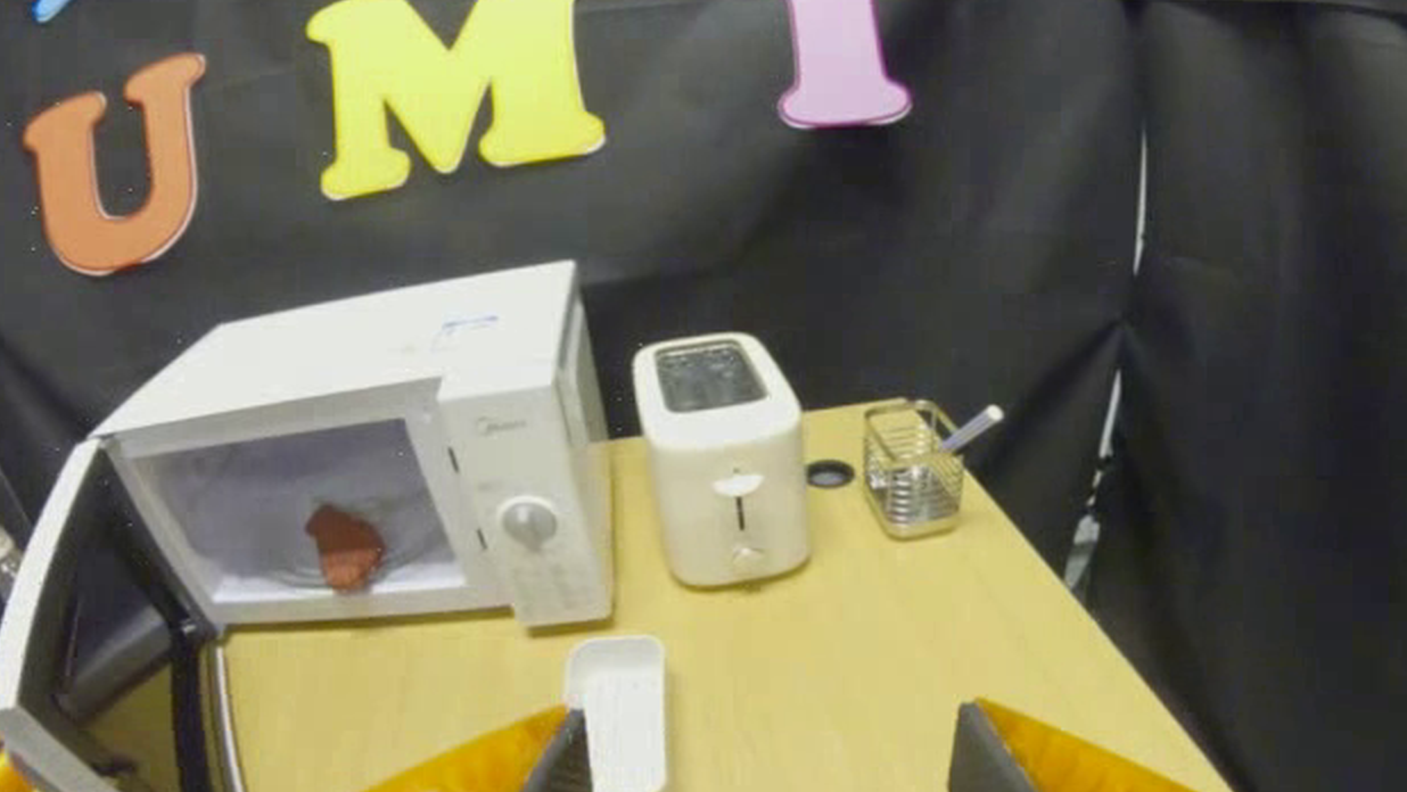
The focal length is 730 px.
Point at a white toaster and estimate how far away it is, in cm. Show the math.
Pixel: (718, 406)
Edges: (651, 472), (803, 443)
Size in pixels = √((803 − 651)² + (472 − 443)²) = 155 px
True size ≈ 12.0 cm
Distance from the camera = focal length × true size / size in pixels = 730 × 12.0 / 155 = 56.5 cm
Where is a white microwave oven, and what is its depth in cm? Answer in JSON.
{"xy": [354, 469], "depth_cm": 63.3}
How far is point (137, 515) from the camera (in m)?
0.446
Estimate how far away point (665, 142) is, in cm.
80.6
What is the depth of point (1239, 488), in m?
0.768
